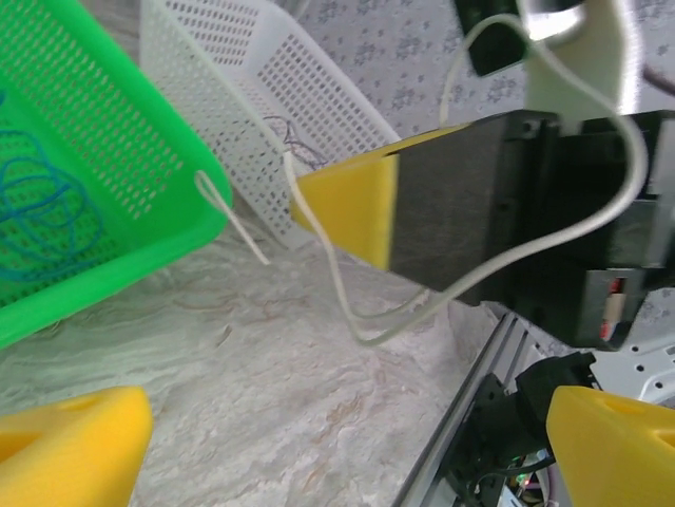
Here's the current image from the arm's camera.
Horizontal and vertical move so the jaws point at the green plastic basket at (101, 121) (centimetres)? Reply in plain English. Needs 19 cm to the left and 3 cm up to point at the green plastic basket.
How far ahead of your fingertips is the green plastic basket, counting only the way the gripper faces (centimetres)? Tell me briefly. Still 26 cm.
